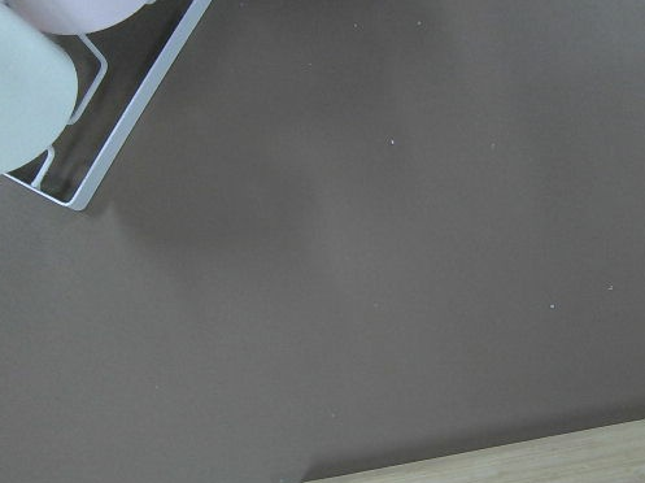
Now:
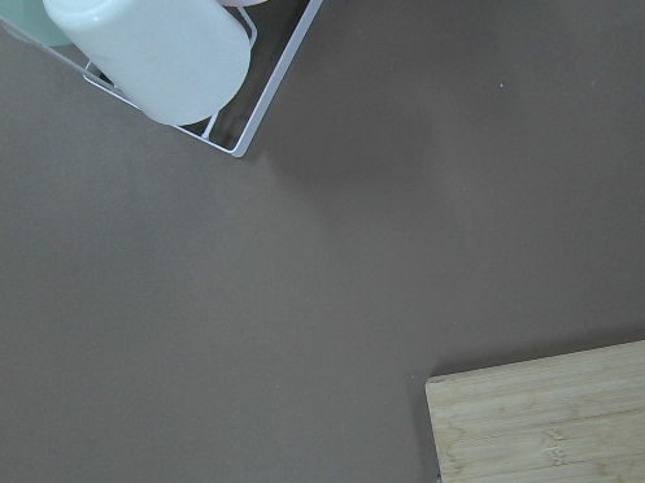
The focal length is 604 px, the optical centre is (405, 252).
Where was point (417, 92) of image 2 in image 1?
[297, 144]
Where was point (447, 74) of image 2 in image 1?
[332, 125]
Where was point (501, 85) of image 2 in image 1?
[394, 141]
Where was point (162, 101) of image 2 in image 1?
out of view
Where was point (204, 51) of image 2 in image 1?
[4, 91]
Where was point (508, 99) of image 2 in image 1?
[400, 157]
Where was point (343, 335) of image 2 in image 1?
[197, 430]
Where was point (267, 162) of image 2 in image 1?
[115, 217]
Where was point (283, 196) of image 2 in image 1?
[132, 259]
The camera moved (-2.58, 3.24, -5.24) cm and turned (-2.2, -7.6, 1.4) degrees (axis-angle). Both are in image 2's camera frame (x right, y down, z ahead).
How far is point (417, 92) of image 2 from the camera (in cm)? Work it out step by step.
In image 1: (297, 144)
Lens distortion: small
Corrected for the turn = (297, 144) rotated by (2.2, 7.6, -1.4) degrees = (375, 123)
Shift in x = 375 - 417 = -42 px
Pixels from centre = 375 - 405 = -30 px
Depth = (focal length * move right - pixels from centre * move ahead) / shift = (604 * (-2.58) - (-30) * (-5.24)) / (-42) = (-1558.32 - 157.2) / (-42) = -1715.52 / (-42) = 40.8 cm
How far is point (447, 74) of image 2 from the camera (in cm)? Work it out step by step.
In image 1: (332, 125)
Lens distortion: small
Corrected for the turn = (332, 125) rotated by (2.2, 7.6, -1.4) degrees = (409, 102)
Shift in x = 409 - 447 = -38 px
Pixels from centre = 409 - 405 = 4 px
Depth = (focal length * move right - pixels from centre * move ahead) / shift = (604 * (-2.58) - 4 * (-5.24)) / (-38) = (-1558.32 - (-20.96)) / (-38) = -1537.36 / (-38) = 40.5 cm
